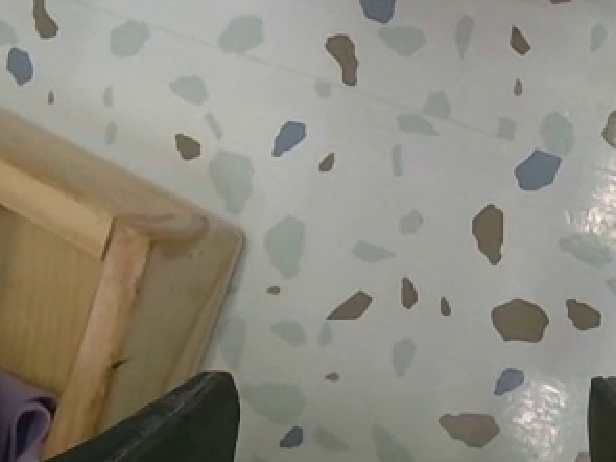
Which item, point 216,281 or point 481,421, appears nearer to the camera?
point 481,421

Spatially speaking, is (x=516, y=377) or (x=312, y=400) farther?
(x=312, y=400)

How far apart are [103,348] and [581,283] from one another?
0.153 meters

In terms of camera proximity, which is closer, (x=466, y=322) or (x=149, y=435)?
(x=149, y=435)

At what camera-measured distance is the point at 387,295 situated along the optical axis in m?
0.283

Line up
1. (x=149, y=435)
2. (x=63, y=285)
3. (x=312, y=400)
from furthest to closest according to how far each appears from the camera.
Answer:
(x=63, y=285) → (x=312, y=400) → (x=149, y=435)

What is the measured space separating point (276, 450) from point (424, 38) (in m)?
0.157

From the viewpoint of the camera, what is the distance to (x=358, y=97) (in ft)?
0.943

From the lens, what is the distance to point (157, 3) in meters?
0.326

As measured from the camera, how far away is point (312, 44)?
29.5 cm

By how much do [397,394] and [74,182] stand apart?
12.9 cm

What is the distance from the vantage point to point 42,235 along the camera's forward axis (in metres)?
0.346

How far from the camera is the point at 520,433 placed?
10.26 inches

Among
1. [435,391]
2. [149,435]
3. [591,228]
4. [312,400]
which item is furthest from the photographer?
[312,400]

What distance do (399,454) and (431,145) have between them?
0.108m

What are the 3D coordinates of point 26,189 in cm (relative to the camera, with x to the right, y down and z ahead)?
(-8.9, -1.3, 28.3)

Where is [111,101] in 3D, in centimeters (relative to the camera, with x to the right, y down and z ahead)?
(-7.4, -5.0, 33.6)

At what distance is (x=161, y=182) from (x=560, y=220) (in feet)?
0.504

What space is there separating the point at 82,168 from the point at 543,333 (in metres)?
0.175

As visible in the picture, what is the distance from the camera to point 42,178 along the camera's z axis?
0.283m

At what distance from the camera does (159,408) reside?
0.128 m

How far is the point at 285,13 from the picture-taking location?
11.83 inches

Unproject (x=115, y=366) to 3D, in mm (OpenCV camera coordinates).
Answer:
(-60, 43, 272)
